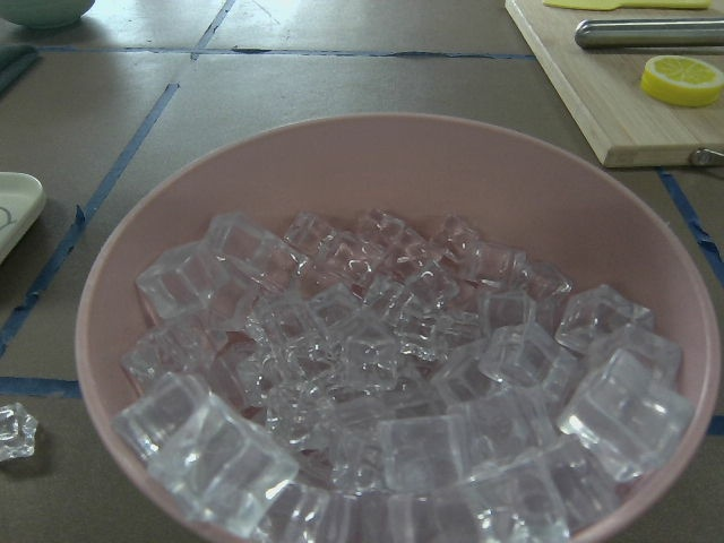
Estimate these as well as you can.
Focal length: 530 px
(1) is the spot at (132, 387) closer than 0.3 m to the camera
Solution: yes
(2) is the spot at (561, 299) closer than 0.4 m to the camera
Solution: yes
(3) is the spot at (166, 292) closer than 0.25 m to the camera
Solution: yes
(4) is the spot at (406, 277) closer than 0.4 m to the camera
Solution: yes
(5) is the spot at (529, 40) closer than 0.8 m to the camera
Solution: yes
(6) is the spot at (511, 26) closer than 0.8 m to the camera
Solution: yes
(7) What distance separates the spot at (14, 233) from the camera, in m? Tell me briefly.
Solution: 0.318 m or so.
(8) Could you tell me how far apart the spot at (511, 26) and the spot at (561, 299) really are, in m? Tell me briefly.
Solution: Straight line: 0.455 m.
